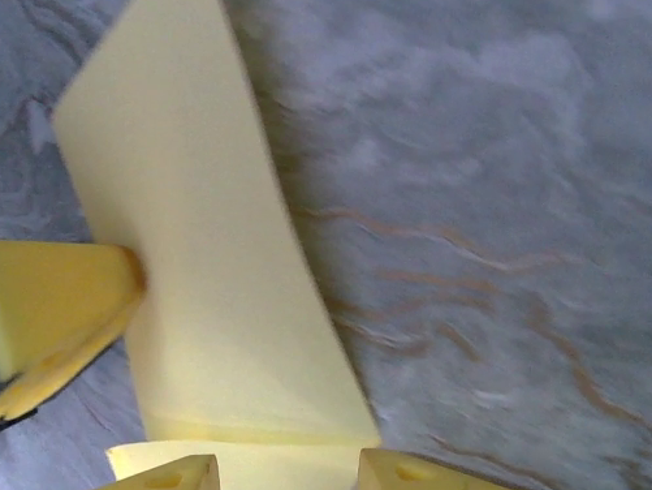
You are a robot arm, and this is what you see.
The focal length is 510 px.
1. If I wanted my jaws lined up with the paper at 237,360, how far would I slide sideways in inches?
0.5 to the left
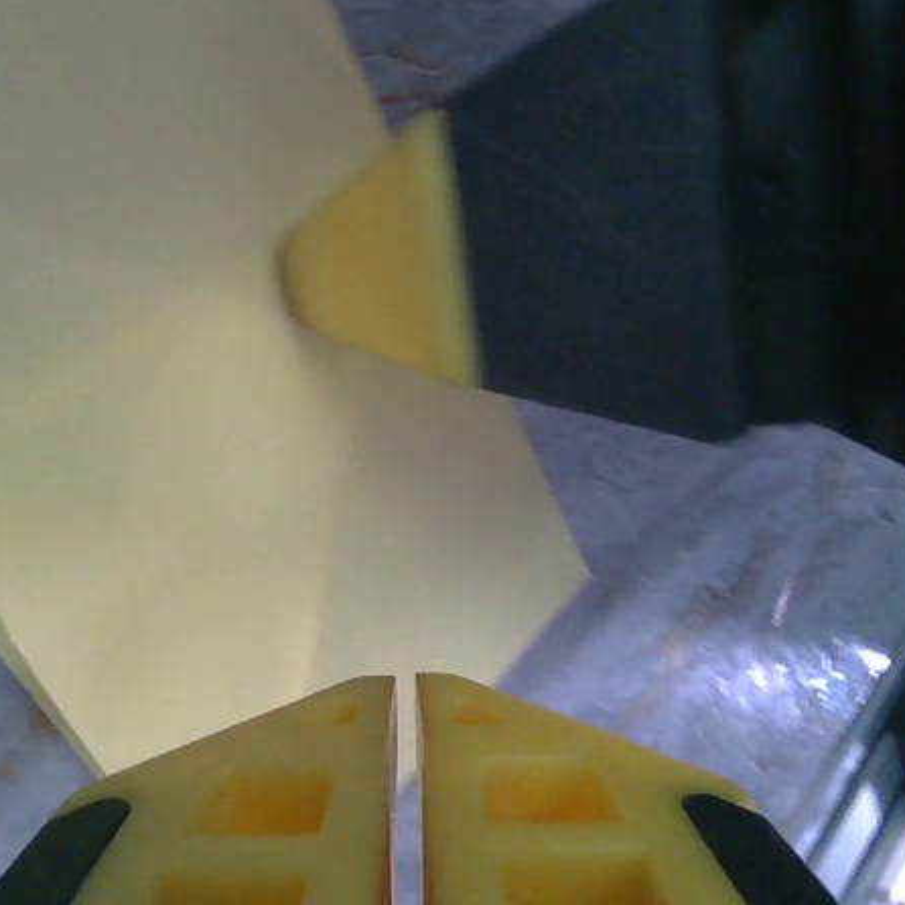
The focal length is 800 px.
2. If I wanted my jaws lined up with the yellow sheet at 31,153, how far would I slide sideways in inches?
2.0 to the left
